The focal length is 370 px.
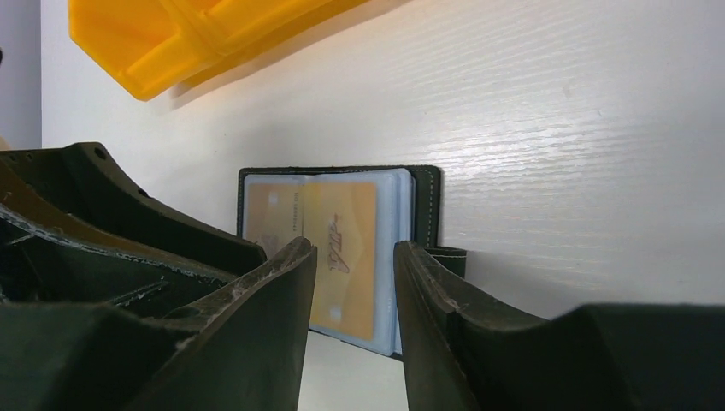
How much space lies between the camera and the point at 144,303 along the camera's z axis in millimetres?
161

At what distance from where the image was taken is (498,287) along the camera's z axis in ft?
0.57

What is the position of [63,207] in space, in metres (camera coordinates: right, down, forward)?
(-0.148, 0.002, 0.182)

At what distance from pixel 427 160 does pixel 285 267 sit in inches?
4.41

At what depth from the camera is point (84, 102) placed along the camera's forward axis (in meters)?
0.47

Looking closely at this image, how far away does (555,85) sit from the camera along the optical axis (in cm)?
16.0

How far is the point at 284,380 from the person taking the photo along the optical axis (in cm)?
9.4

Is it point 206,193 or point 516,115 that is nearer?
point 516,115

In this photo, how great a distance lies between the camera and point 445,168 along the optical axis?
18.9 centimetres

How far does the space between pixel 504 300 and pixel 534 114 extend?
3.38 inches

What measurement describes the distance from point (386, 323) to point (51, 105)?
0.62 m

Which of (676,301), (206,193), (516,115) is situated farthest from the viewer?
(206,193)

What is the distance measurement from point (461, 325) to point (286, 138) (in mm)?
213

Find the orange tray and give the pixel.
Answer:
(154, 34)

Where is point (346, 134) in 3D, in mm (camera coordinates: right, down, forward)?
(-8, -42, 225)

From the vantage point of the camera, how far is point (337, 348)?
227 mm

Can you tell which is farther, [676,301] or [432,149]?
[432,149]

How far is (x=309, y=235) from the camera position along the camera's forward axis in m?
0.23
